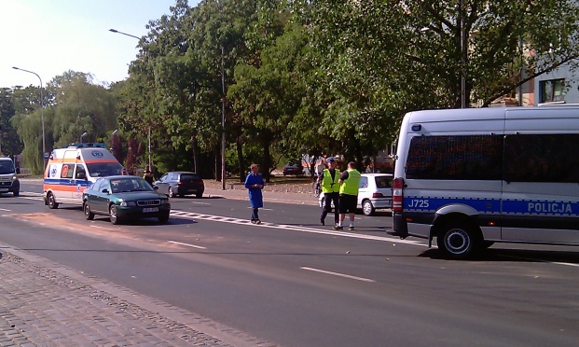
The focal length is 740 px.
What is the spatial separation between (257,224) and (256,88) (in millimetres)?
25808

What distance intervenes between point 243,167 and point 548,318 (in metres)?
52.0

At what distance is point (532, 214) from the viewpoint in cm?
1412

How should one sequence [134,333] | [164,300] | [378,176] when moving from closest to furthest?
[134,333] → [164,300] → [378,176]

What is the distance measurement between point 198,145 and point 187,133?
3957 millimetres

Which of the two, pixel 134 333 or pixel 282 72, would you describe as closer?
pixel 134 333

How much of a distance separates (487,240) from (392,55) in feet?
51.8

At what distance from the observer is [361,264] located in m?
13.7

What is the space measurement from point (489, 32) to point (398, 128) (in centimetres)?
605

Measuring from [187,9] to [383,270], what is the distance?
5027 cm

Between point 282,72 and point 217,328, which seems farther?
point 282,72

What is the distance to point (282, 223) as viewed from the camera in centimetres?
2319

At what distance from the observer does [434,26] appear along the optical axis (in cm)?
3029

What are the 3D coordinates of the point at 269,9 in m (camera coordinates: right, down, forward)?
(-0.95, -7.75, 35.44)

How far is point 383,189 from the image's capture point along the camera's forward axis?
27.2 metres

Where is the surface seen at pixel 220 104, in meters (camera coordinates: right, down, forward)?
(-5.02, -4.97, 53.61)

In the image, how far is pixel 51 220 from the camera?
81.2ft

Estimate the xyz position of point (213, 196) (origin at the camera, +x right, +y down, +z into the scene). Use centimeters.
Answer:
(-458, 138, 4451)

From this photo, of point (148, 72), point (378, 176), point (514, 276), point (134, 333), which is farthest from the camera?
point (148, 72)

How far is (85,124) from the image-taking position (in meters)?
78.4

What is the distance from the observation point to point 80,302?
9.72 metres

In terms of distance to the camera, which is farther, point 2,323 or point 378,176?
point 378,176

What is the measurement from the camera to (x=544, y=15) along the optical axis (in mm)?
27429
